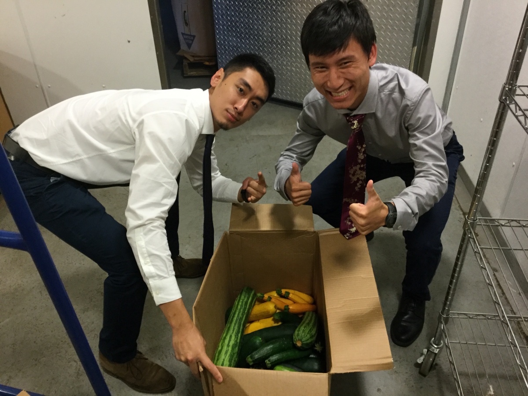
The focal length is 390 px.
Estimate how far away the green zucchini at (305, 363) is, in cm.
129.2
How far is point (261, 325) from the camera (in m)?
1.479
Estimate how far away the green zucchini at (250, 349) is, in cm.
134.1
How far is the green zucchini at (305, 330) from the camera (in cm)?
132.5
